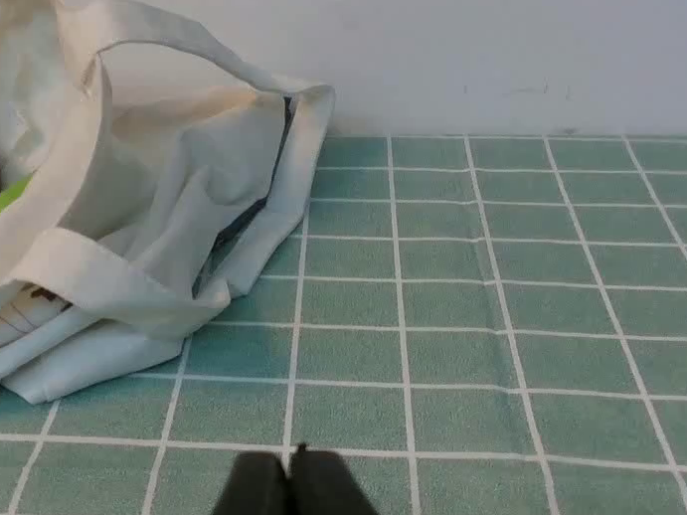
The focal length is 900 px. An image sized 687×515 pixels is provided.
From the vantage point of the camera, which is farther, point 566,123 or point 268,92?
point 566,123

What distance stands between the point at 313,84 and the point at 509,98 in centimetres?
13.5

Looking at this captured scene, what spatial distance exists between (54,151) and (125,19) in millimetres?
65

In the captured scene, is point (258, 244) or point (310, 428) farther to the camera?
point (258, 244)

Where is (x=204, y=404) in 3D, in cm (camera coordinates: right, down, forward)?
(-5.5, 5.9, 35.5)

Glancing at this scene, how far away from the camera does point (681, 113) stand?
581 millimetres

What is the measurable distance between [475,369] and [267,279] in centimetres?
10.8

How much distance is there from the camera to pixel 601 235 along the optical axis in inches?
19.03

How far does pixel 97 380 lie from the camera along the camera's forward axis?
1.159ft

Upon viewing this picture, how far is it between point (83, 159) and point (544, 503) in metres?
0.216

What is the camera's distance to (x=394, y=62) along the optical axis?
0.552 metres

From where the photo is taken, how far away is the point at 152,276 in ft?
1.155

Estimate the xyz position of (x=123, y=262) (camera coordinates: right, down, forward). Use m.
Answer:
(-0.078, 0.002, 0.314)

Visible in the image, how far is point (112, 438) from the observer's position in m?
0.335

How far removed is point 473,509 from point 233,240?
0.191 metres

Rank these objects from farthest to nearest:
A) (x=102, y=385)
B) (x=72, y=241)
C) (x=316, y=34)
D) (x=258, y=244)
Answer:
1. (x=316, y=34)
2. (x=258, y=244)
3. (x=102, y=385)
4. (x=72, y=241)

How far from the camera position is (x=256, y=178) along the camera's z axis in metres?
0.479

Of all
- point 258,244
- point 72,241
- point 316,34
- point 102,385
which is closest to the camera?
point 72,241

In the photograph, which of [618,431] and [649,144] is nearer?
[618,431]

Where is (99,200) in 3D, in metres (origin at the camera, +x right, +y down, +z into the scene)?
(-0.101, -0.024, 0.368)

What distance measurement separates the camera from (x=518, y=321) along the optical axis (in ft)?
1.363

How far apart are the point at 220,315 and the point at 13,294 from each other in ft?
0.361

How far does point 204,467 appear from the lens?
327mm
